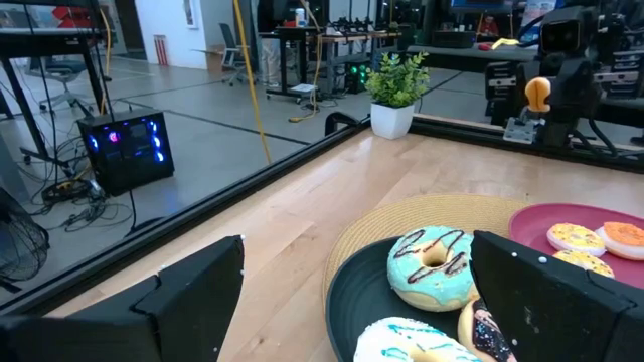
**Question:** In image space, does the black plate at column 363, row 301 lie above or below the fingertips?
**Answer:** Below.

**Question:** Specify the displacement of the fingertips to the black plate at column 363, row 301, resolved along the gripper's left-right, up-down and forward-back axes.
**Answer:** Right by 2.2 cm, down by 13.0 cm and forward by 12.7 cm.

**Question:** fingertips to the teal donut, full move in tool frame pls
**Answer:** Right by 7.9 cm, down by 10.3 cm and forward by 14.6 cm.

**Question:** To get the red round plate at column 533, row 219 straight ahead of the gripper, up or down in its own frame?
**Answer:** Down.

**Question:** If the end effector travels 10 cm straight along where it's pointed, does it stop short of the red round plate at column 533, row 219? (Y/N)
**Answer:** Y.

